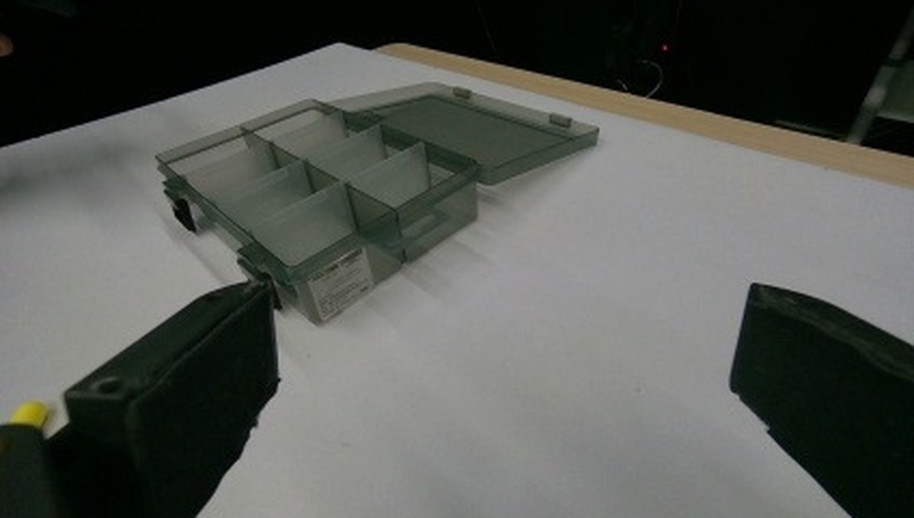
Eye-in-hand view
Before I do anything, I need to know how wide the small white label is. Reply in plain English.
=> 3.2 cm
